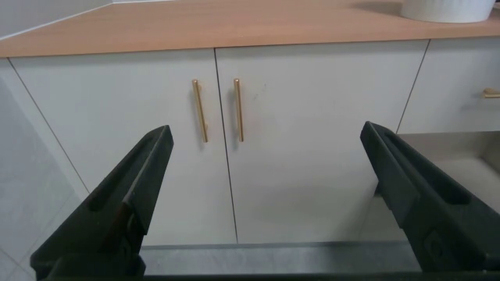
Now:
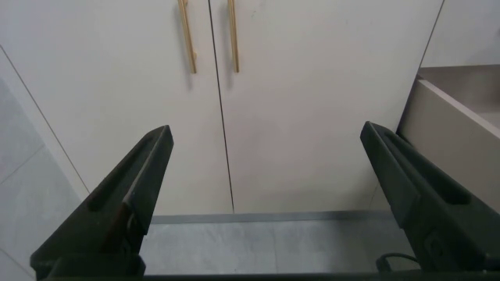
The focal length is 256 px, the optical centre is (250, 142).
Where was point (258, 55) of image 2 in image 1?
[259, 125]
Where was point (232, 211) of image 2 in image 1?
[235, 241]
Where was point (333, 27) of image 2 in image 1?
[323, 105]
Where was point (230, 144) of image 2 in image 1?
[234, 190]
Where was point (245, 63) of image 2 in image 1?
[249, 131]
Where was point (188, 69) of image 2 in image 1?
[200, 135]
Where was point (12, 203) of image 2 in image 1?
hidden
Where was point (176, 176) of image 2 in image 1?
[187, 214]
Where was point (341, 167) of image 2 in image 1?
[331, 207]
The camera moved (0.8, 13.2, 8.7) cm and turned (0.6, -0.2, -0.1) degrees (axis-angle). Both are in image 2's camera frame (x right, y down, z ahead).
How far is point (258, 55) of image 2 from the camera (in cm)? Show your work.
Match in image 1: (259, 125)
Lens distortion: small
With the camera's turn undone = (259, 125) rotated by (-0.6, 0.2, 0.1) degrees = (260, 128)
Disparity in y = 128 − 55 = 73 px
Pixels from centre = 128 − 142 = -14 px
Depth = (focal length × move down − pixels from centre × move ahead) ÷ disparity = (256 × 13.2 − (-14) × 8.7) ÷ 73 = (3379.2 − (-121.8)) ÷ 73 = 3501 ÷ 73 = 48.0 cm
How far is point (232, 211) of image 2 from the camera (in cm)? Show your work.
Match in image 1: (235, 241)
Lens distortion: small
With the camera's turn undone = (235, 241) rotated by (-0.6, 0.2, 0.1) degrees = (236, 244)
Disparity in y = 244 − 211 = 33 px
Pixels from centre = 244 − 142 = 102 px
Depth = (focal length × move down − pixels from centre × move ahead) ÷ disparity = (256 × 13.2 − 102 × 8.7) ÷ 33 = (3379.2 − 887.4) ÷ 33 = 2491.8 ÷ 33 = 75.5 cm
